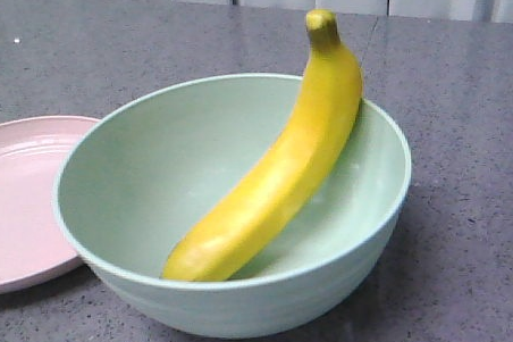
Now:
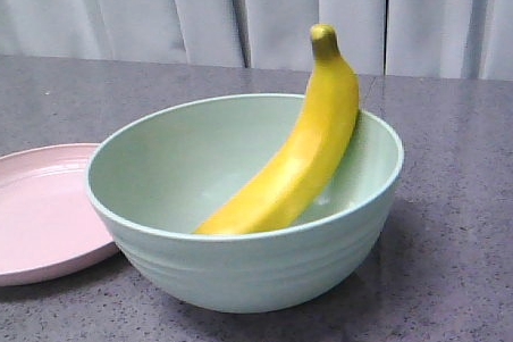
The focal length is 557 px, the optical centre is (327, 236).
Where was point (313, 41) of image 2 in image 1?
[310, 29]
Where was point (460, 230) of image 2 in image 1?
[468, 222]
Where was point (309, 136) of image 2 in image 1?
[305, 131]
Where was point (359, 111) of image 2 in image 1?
[361, 102]
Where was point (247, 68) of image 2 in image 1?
[236, 6]
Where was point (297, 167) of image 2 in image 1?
[293, 165]
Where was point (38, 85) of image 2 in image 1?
[8, 30]
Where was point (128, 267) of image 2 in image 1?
hidden
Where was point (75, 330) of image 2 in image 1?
out of view
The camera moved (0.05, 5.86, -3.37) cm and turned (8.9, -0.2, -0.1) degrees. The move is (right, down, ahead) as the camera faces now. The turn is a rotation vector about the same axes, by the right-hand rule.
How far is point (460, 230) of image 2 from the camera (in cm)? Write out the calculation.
In image 1: (468, 222)
Lens distortion: small
Without the rotation = (468, 222) rotated by (-8.9, 0.2, 0.1) degrees = (471, 309)
Shift in y = 309 - 230 = 79 px
Pixels from centre = 309 - 236 = 73 px
Depth = (focal length × move down - pixels from centre × move ahead) / shift = (557 × 5.86 - 73 × (-3.37)) / 79 = (3264.02 - (-246.01)) / 79 = 3510.03 / 79 = 44.4 cm
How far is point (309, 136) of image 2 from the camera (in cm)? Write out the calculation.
In image 1: (305, 131)
Lens distortion: small
Without the rotation = (305, 131) rotated by (-8.9, 0.2, 0.1) degrees = (307, 219)
Shift in y = 219 - 136 = 83 px
Pixels from centre = 219 - 236 = -17 px
Depth = (focal length × move down - pixels from centre × move ahead) / shift = (557 × 5.86 - (-17) × (-3.37)) / 83 = (3264.02 - 57.29) / 83 = 3206.73 / 83 = 38.6 cm
